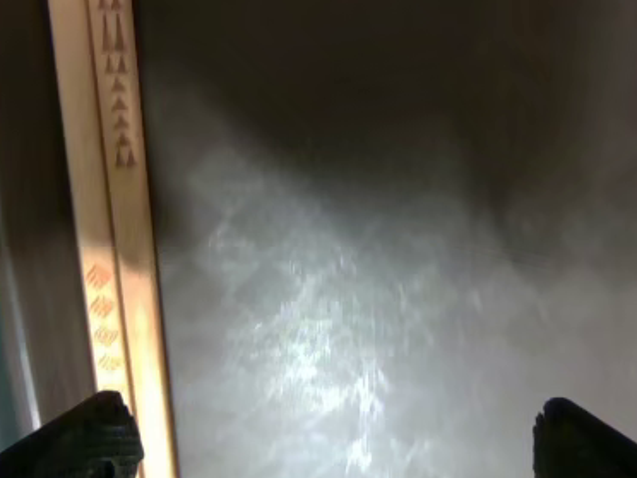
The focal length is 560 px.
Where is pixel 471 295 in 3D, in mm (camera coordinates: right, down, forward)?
(36, 13, 129)

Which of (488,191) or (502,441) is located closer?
(488,191)

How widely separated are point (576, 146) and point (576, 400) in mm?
65

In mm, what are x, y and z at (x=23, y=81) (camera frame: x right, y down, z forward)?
(-59, -31, 111)

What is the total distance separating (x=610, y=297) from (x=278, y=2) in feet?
0.327

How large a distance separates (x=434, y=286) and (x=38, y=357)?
9.0 centimetres

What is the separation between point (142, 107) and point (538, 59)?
8.3 cm

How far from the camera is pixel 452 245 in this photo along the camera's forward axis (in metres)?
0.125

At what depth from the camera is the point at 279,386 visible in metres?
0.139

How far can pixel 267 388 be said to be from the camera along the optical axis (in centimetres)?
13.9

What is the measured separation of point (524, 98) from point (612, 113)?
19 mm

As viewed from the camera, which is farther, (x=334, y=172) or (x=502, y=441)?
(x=502, y=441)

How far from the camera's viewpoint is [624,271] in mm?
127

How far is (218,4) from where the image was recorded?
0.110 meters

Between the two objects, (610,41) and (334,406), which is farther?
(334,406)

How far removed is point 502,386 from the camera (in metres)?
0.138

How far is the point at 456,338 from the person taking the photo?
133 mm

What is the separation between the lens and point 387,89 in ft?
0.376

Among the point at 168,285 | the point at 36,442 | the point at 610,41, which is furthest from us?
the point at 168,285

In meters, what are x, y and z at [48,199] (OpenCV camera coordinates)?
(-0.057, -0.008, 0.119)

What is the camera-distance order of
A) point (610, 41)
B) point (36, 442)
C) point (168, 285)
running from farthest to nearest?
point (168, 285) → point (610, 41) → point (36, 442)

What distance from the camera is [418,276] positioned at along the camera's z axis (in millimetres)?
128

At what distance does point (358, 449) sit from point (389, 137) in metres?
0.081
